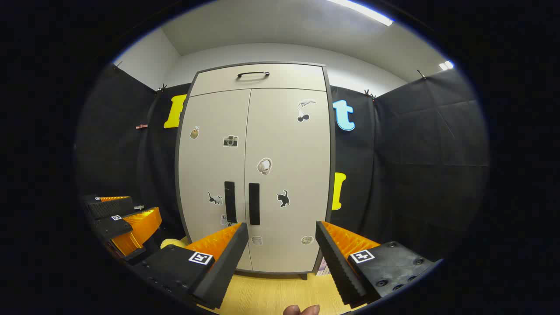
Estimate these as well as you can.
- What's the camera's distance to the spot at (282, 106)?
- Close to 35.0 cm.
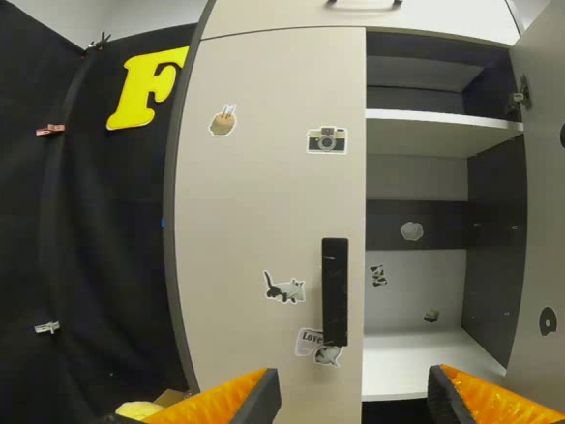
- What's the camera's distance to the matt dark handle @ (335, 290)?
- Close to 34.3 cm.
